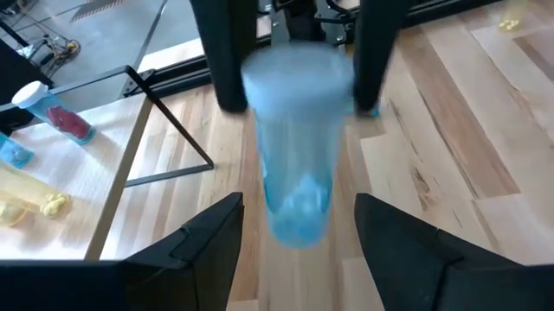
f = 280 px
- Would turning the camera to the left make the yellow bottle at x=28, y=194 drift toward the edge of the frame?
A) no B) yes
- A
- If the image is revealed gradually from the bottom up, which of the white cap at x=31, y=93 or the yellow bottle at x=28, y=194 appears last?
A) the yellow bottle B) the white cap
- B
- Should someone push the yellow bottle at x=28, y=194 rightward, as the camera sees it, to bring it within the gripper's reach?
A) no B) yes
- B
